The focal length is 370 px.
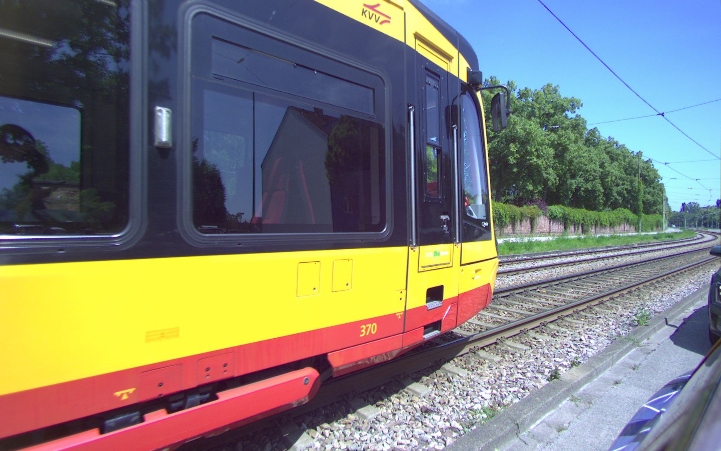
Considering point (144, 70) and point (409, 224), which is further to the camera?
point (409, 224)

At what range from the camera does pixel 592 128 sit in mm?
53216

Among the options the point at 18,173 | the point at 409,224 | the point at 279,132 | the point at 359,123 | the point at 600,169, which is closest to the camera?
the point at 18,173

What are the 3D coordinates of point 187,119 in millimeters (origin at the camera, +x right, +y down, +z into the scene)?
(-1913, -1105, 4228)

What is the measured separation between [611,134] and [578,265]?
60.0 meters

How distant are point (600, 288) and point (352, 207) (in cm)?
867

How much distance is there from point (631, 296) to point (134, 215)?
9.36 m

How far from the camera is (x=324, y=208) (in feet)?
11.1

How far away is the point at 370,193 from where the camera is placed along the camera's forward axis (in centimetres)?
268

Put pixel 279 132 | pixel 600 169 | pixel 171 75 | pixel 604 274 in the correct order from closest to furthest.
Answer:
pixel 171 75 → pixel 279 132 → pixel 604 274 → pixel 600 169

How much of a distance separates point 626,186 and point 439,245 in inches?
2823

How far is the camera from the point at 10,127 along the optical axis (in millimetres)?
1580

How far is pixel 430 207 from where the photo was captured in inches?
132

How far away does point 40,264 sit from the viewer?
1548 millimetres

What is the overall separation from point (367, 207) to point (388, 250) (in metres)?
0.40

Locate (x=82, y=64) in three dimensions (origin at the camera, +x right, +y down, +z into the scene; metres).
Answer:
(-1.22, -0.67, 1.66)

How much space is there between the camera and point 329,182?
341cm

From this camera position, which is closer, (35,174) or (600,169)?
(35,174)

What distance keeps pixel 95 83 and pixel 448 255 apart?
2.90 metres

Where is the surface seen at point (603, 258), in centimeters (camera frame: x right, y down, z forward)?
(1083, 157, 1630)

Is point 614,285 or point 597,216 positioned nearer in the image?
point 614,285

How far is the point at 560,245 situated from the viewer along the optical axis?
19.8m

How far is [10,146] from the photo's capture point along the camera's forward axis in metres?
1.54
